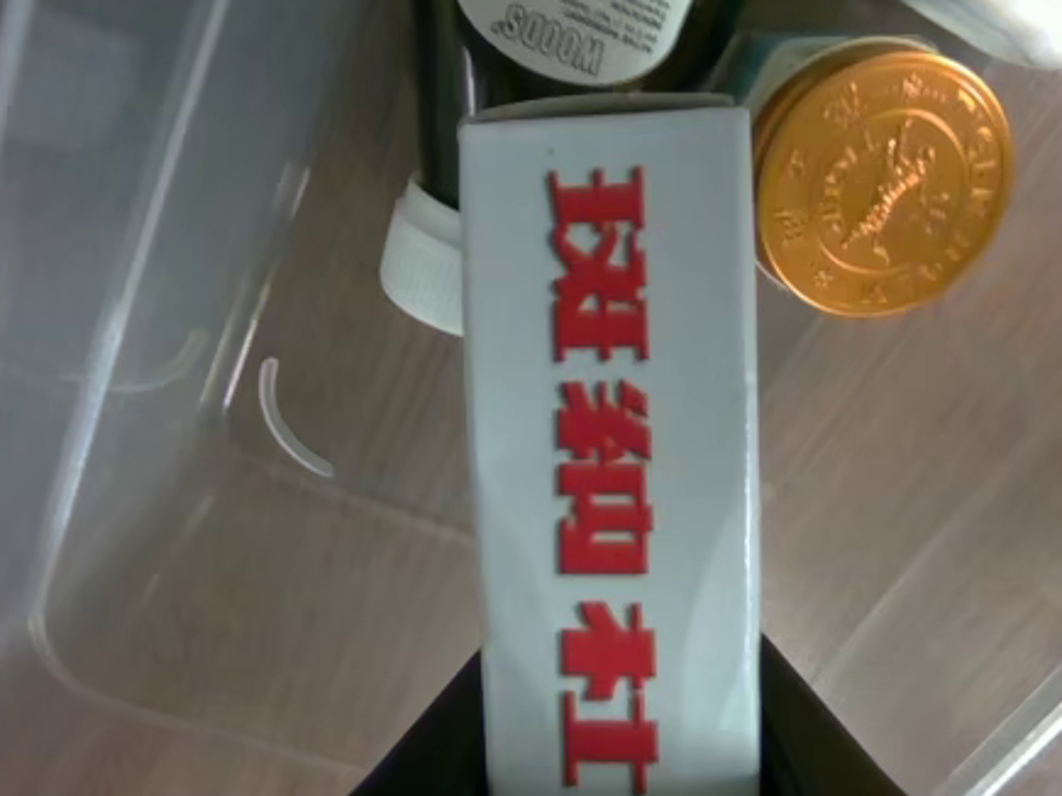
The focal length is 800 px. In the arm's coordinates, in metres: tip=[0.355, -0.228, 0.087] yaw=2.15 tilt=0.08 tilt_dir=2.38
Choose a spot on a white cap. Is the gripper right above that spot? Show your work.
White cap: pixel (423, 250)
Spot straight below the gripper: (598, 359)
Offset right in the picture: about -0.031 m
Offset up in the picture: about 0.036 m
Picture right, in the arm's axes = (cos(yaw), sin(yaw)) = (cos(2.15), sin(2.15)) = (-0.547, 0.837)
Picture up, in the arm's axes = (-sin(yaw), cos(yaw)) = (-0.837, -0.547)
Move = offset right * picture right + offset up * picture up = -0.031 * (-0.547, 0.837) + 0.036 * (-0.837, -0.547) = (-0.013, -0.046) m
Goal = tip + move = (0.355, -0.228) + (-0.013, -0.046) = (0.342, -0.274) m
Distance to move = sqrt((-0.013)^2 + (-0.046)^2) = 0.048 m
Lined up (within 0.02 m)? 0.048 >= 0.02, so no
